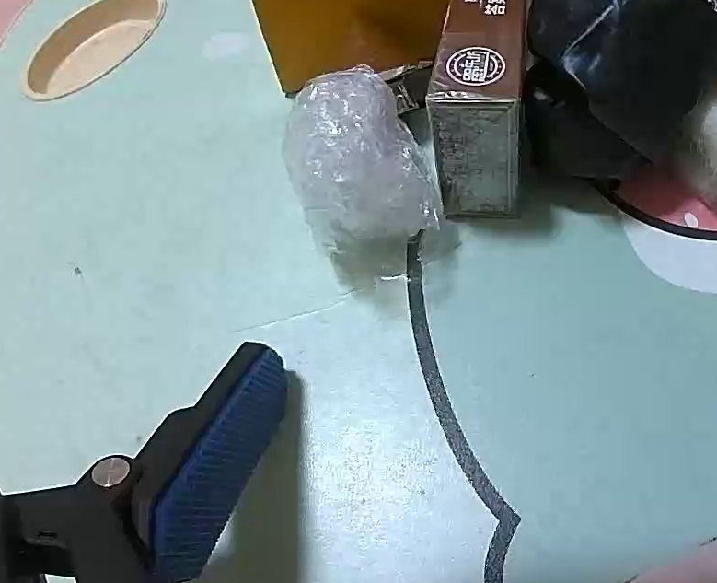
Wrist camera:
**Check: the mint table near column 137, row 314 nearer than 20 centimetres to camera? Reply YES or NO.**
YES

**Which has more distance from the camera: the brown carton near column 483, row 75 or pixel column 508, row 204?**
pixel column 508, row 204

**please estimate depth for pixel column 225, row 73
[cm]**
Pixel column 225, row 73 sits about 18.9 centimetres away.

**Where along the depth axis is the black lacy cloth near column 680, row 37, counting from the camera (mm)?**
About 95 millimetres.

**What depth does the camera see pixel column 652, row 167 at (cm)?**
About 13.3 centimetres from the camera.

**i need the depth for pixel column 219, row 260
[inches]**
It's roughly 5.9 inches from the lens.

